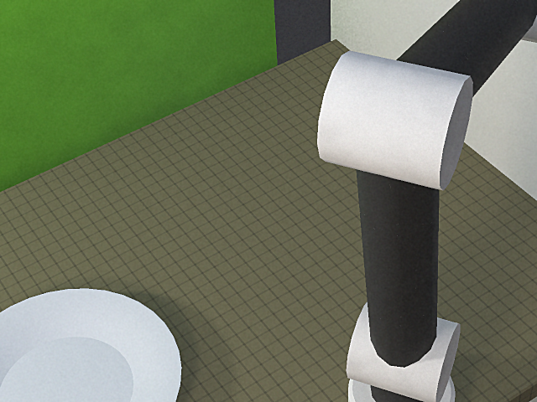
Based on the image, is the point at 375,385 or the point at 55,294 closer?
the point at 375,385

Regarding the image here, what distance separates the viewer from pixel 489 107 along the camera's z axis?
1255 mm

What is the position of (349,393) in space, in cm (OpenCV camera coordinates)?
(7.8, 18.5, 104.3)

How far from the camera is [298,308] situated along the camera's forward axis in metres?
1.16

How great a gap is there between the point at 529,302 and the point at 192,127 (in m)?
0.48

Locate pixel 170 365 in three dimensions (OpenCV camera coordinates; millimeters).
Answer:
(-98, 165, 1092)

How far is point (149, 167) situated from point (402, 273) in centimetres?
56.2

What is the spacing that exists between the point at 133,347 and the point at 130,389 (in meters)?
0.05

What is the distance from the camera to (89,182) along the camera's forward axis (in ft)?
4.32

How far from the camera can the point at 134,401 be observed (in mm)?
1080

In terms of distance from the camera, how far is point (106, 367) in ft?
3.65

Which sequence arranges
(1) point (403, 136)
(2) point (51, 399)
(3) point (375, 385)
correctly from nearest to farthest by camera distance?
1. (1) point (403, 136)
2. (3) point (375, 385)
3. (2) point (51, 399)

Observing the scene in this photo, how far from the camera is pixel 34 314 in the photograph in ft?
3.78

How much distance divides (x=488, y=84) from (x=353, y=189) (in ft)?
0.65

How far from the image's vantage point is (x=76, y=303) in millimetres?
1159

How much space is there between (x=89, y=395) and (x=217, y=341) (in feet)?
0.47

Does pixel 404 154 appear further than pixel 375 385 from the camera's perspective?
No

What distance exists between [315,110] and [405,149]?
0.70m

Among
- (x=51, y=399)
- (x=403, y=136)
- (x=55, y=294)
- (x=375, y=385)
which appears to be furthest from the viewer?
(x=55, y=294)

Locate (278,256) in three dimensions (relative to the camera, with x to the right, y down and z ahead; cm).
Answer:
(1.2, 6.2, 121.5)

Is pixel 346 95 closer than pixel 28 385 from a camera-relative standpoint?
Yes

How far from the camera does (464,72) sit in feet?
2.52

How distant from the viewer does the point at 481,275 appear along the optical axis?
46.44 inches
